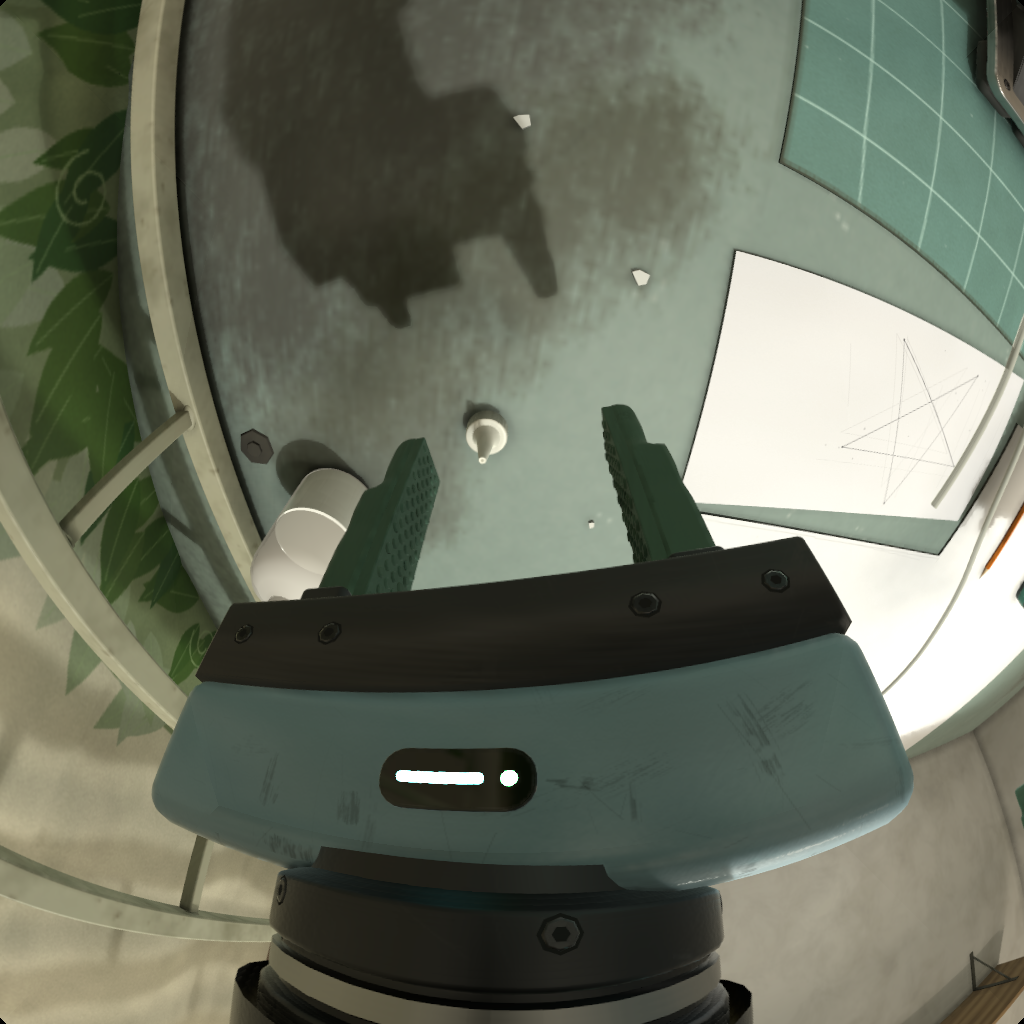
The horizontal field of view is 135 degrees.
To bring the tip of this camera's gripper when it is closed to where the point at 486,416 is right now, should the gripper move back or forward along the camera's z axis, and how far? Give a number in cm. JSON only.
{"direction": "forward", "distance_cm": 7.4}

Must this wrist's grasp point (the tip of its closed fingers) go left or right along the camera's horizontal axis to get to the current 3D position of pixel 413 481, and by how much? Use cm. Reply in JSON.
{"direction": "left", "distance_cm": 3.2}

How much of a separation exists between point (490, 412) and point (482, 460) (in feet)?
0.11

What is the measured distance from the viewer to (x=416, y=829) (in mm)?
39

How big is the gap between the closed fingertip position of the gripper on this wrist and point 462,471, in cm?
11.1

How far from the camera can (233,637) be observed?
0.226 ft

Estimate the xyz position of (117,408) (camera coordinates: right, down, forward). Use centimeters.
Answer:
(-27.3, -7.2, 20.6)

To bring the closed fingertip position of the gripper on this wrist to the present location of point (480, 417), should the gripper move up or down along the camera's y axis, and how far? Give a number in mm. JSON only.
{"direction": "up", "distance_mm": 26}

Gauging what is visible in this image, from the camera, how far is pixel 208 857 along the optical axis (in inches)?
6.57

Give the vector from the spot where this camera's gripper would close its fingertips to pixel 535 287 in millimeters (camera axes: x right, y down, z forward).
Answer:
(10, -85, 39)

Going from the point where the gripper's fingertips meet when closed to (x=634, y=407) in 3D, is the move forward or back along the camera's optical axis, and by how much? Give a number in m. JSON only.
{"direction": "forward", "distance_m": 0.077}

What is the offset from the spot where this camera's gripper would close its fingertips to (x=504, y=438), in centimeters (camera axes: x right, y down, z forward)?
(-0.6, -1.6, 8.0)

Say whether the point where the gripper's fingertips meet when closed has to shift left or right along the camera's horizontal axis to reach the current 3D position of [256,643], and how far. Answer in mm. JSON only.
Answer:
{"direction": "left", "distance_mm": 48}

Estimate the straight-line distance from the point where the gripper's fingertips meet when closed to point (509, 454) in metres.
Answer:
0.10

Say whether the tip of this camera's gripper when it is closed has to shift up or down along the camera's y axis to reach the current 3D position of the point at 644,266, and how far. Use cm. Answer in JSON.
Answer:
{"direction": "up", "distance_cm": 9.5}

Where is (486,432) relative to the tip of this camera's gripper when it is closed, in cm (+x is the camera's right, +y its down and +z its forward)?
(-1.5, -1.8, 7.3)

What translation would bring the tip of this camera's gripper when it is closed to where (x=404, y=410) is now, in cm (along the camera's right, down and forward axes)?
(-6.2, -3.3, 8.2)

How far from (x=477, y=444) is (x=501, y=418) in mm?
22

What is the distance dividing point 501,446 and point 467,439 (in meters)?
0.02

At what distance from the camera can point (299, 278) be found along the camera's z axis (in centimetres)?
18.4
